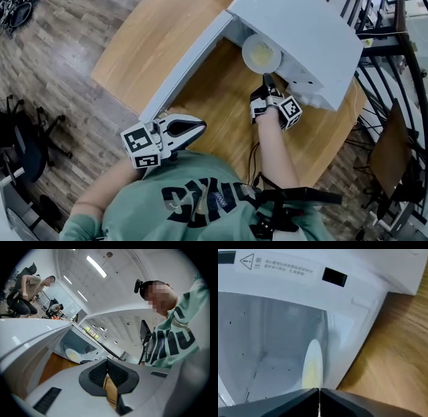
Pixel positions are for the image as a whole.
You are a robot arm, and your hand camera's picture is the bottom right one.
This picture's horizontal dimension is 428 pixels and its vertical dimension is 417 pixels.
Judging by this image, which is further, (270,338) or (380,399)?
(270,338)

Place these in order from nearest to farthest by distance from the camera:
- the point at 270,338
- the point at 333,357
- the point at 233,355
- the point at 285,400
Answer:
the point at 285,400 → the point at 333,357 → the point at 233,355 → the point at 270,338

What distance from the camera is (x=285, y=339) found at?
385mm

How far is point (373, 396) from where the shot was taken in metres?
0.116

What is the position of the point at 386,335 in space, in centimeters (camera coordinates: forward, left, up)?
(12.0, -8.3, -0.2)

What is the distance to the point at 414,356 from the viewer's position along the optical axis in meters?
0.079

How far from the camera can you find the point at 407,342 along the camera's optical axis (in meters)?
0.091

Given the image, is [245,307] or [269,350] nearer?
[245,307]

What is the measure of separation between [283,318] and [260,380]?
227 mm

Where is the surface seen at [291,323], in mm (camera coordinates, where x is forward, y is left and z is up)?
(366, 118, 38)

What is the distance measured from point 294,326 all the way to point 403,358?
345mm

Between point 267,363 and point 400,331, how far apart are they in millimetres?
406

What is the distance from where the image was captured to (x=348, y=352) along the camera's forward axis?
140mm

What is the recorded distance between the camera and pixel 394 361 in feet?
0.331

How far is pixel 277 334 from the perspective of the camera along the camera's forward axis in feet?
1.221

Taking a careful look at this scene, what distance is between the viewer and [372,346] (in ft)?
0.457

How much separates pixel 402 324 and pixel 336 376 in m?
0.125
